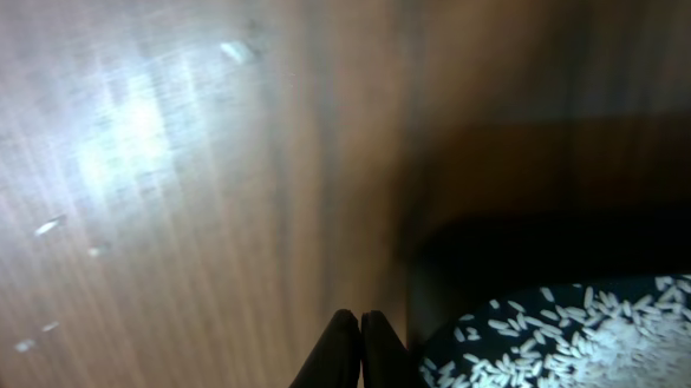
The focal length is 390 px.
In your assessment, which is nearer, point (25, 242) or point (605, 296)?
point (605, 296)

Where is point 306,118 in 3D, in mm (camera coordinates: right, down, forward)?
(-10, -19, 99)

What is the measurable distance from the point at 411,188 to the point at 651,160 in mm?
69

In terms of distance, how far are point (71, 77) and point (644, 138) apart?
150mm

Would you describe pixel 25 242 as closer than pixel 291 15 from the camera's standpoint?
No

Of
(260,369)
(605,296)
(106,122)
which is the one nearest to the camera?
(605,296)

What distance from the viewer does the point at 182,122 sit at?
0.323ft

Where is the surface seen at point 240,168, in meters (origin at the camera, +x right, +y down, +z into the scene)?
(-0.028, -0.007, 0.104)

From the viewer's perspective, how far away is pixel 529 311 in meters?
0.079

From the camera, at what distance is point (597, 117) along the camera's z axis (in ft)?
0.330

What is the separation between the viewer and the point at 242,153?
0.102 m

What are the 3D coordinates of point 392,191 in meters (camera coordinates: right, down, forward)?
(0.013, -0.001, 0.107)

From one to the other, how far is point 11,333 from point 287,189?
10.4cm

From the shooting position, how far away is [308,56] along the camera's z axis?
0.093 metres

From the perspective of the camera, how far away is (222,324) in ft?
0.411

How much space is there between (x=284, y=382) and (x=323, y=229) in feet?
0.207

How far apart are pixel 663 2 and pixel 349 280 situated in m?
0.109

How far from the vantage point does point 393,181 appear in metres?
0.106

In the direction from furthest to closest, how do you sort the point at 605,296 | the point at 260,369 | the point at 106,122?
the point at 260,369
the point at 106,122
the point at 605,296

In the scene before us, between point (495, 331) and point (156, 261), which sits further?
point (156, 261)

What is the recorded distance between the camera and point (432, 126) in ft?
0.329

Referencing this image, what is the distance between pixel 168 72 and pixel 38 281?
0.078 metres

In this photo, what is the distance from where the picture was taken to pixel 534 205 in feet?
0.361
